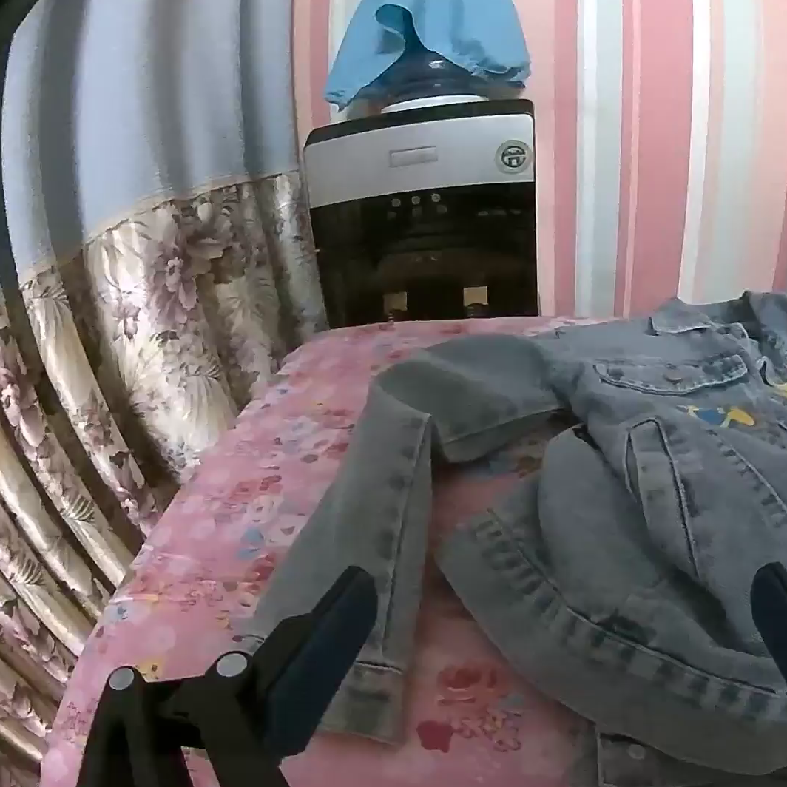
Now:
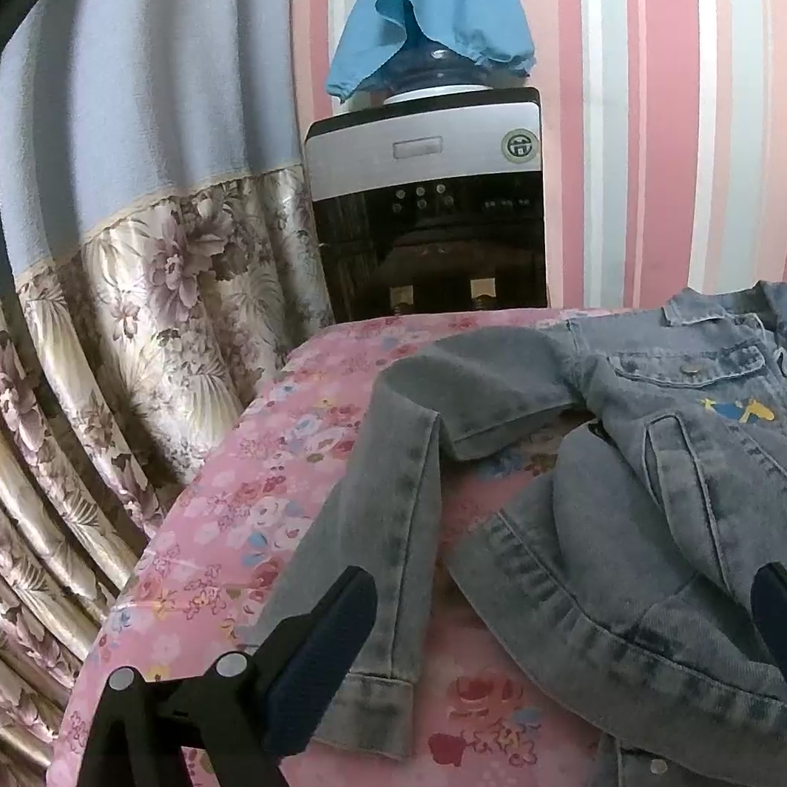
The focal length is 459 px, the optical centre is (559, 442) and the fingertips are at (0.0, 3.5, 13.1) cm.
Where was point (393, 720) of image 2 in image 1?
[383, 706]
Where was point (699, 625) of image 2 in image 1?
[672, 613]
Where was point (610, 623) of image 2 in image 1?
[590, 613]
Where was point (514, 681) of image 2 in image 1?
[499, 670]
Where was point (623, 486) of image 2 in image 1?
[605, 485]
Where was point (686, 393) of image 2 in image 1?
[669, 400]
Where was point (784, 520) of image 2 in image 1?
[754, 516]
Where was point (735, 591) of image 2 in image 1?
[708, 582]
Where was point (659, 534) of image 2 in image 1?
[637, 529]
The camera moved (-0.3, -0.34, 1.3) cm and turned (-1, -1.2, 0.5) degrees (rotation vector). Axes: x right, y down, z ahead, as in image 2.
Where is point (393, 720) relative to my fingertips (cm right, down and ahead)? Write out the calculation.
Match in image 1: (383, 706)
Lens distortion: too large to triangulate
Depth ≈ 16.6 cm
Right of the camera ≈ -7.4 cm
Down from the camera ≈ 12.3 cm
Offset = (right, down, depth) - fingertips = (-7.4, 12.3, 16.6) - (0.0, 3.5, 13.1) = (-7.4, 8.8, 3.5) cm
Would closing now pinch that exact spot? no
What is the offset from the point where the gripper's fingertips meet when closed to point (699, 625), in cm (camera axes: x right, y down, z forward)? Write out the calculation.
Match in image 1: (672, 613)
Lens distortion: too large to triangulate
Depth ≈ 15.2 cm
Right of the camera ≈ 5.1 cm
Down from the camera ≈ 6.7 cm
Offset = (right, down, depth) - fingertips = (5.1, 6.7, 15.2) - (0.0, 3.5, 13.1) = (5.1, 3.2, 2.1) cm
Would closing now pinch that exact spot? no
